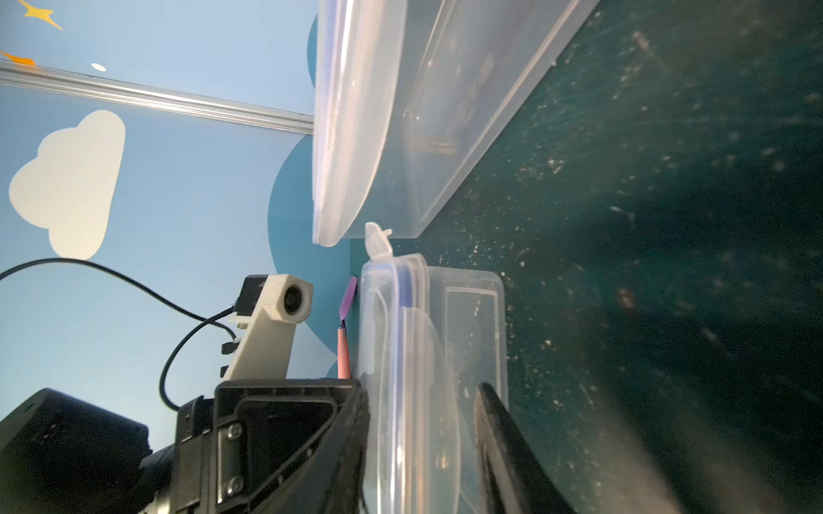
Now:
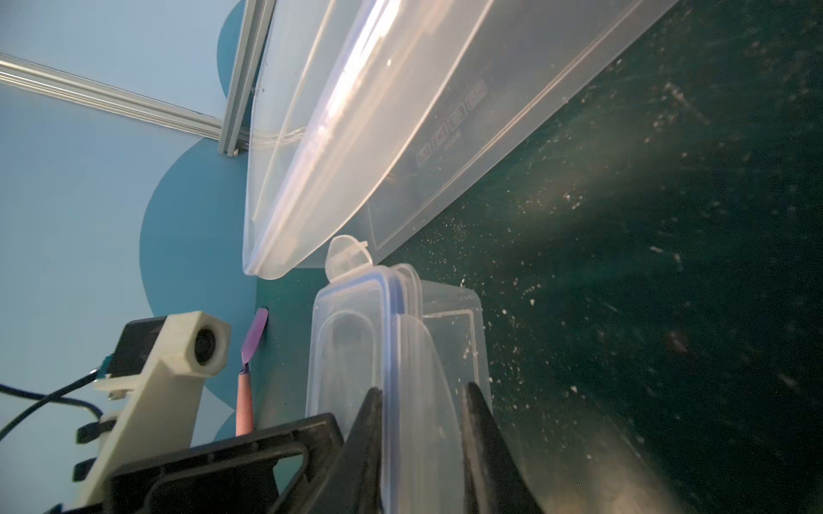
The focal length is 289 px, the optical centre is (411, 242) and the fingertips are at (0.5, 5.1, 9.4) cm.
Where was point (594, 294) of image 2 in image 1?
[566, 255]
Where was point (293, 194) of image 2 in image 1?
[327, 180]
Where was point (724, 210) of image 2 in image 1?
[672, 164]
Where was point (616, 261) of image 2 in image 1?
[584, 222]
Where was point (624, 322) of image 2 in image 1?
[587, 280]
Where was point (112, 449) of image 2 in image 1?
[234, 365]
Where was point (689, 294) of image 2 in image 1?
[638, 251]
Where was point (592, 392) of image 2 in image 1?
[561, 345]
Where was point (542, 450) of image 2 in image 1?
[524, 395]
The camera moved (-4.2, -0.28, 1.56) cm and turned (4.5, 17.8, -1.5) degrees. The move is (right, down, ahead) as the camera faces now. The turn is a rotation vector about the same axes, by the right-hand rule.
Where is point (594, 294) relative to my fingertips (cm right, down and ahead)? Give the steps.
Match in image 1: (566, 255)
Lens distortion: small
Corrected for the turn = (566, 255) rotated by (-4.5, -17.8, 1.5) degrees = (464, 278)
Shift in x = 464 - 594 = -130 px
Pixels from centre = 464 - 411 = 53 px
Depth = (focal length * move right - pixels from centre * move ahead) / shift = (289 * (-4.2) - 53 * 1.56) / (-130) = (-1213.8 - 82.68) / (-130) = -1296.48 / (-130) = 10.0 cm
Right of the camera = (x - centre x) * depth / focal length = (594 - 411) * 10.0 / 289 = 6.3 cm
Down from the camera = (y - centre y) * depth / focal length = (294 - 242) * 10.0 / 289 = 1.8 cm
From the fingertips = (right, down, depth) - fingertips = (6.3, 1.8, 10.0) - (0.5, 5.1, 9.4) = (5.8, -3.3, 0.6) cm
Between the fingers? no
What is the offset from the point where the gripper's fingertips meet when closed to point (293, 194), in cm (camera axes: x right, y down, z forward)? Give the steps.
Match in image 1: (327, 180)
Lens distortion: small
Corrected for the turn = (327, 180) rotated by (-4.5, -17.8, 1.5) degrees = (220, 192)
Shift in x = 220 - 293 = -73 px
Pixels from centre = 220 - 411 = -191 px
Depth = (focal length * move right - pixels from centre * move ahead) / shift = (289 * (-4.2) - (-191) * 1.56) / (-73) = (-1213.8 - (-297.96)) / (-73) = -915.84 / (-73) = 12.5 cm
Right of the camera: about -5.1 cm
Down from the camera: about -1.9 cm
From the fingertips = (right, down, depth) - fingertips = (-5.1, -1.9, 12.5) - (0.5, 5.1, 9.4) = (-5.6, -7.0, 3.1) cm
Between the fingers? no
